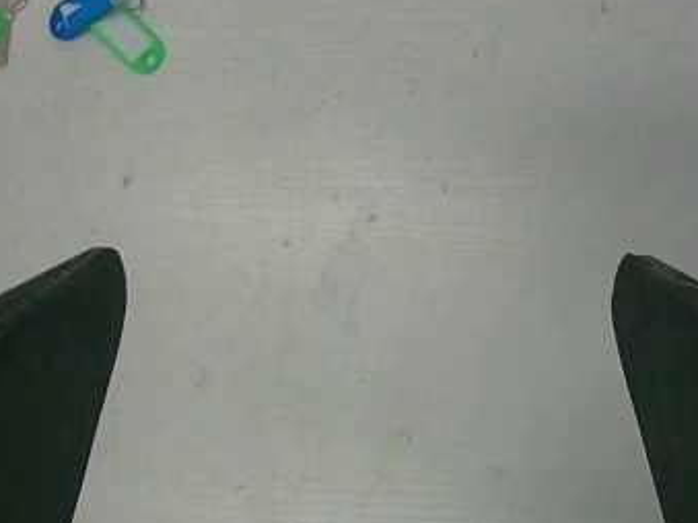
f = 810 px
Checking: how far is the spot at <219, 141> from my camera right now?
about 16.3 inches

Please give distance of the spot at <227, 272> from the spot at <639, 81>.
about 8.6 inches

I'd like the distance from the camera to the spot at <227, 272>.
about 16.0 inches

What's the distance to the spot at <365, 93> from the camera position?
about 15.7 inches

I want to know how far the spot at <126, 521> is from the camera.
about 16.1 inches

